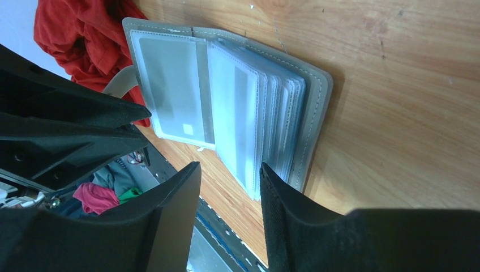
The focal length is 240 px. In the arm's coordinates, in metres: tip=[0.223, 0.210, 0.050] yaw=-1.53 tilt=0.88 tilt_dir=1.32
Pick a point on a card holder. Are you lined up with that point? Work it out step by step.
Card holder: at (202, 137)
Spot straight below the gripper: (245, 156)
Offset right in the picture ≈ -0.058 m
Offset up in the picture ≈ -0.021 m (as if seen from straight overhead; perspective puts the point's pixel above the landing spot)
Picture right, in the arm's axes = (cos(yaw), sin(yaw)) = (cos(-1.53), sin(-1.53)) = (0.041, -0.999)
Picture up, in the arm's axes = (-sin(yaw), cos(yaw)) = (0.999, 0.041)
Move = offset right × picture right + offset up × picture up = -0.058 × (0.041, -0.999) + (-0.021) × (0.999, 0.041) = (-0.023, 0.057) m
New position = tip + move = (0.223, 0.210) + (-0.023, 0.057) = (0.200, 0.267) m
Length of the move = √((-0.023)² + 0.057²) = 0.061 m
Lined up (within 0.02 m)? 0.061 ≥ 0.02, so no
